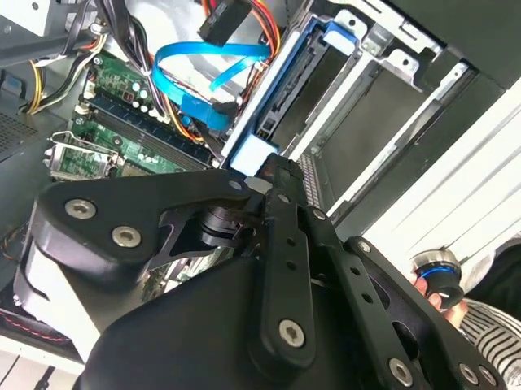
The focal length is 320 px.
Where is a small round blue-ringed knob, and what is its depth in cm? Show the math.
Position in the image: (435, 272)
Edges: (429, 250), (454, 305)
Apparent span = sqrt((454 - 429)**2 + (305 - 250)**2) = 60 px
Real span ~ 7.5 cm
Distance from the camera = focal length * real span / apparent span = 320 * 7.5 / 60 = 40.0 cm
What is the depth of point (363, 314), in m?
0.077
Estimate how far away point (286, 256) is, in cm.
8.5
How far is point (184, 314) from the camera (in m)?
0.065
